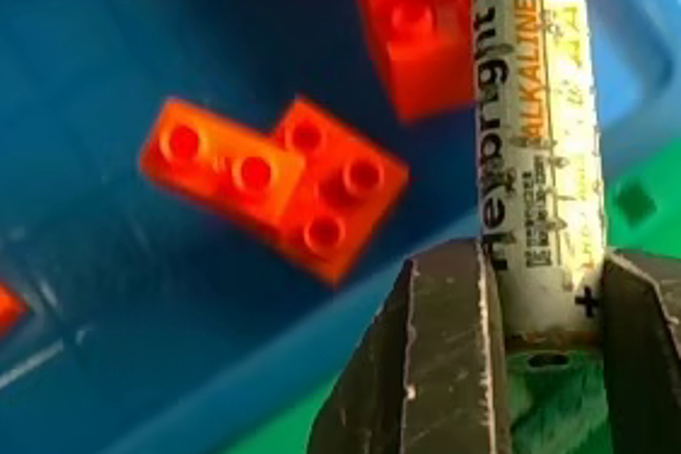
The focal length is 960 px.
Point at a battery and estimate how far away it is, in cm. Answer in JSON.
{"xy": [532, 146], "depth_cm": 11.6}
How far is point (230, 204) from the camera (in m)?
0.188
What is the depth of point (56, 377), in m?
0.207
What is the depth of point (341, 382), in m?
0.079
